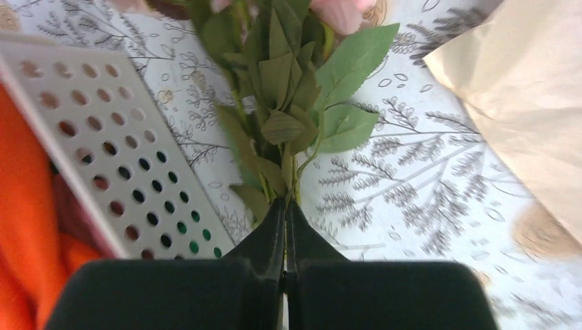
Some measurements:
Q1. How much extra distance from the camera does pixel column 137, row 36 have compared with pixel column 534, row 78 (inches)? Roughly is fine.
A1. 2 inches

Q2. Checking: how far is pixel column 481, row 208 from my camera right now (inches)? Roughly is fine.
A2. 7 inches

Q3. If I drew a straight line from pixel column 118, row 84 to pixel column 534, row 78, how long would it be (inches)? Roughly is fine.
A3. 9 inches

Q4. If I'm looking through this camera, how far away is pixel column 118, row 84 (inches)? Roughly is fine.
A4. 7 inches

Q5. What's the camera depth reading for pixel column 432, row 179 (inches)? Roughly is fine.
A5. 7 inches

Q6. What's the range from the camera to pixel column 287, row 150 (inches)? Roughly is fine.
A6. 6 inches

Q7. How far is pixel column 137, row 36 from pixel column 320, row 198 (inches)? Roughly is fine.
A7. 6 inches

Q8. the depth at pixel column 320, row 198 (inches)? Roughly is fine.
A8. 8 inches

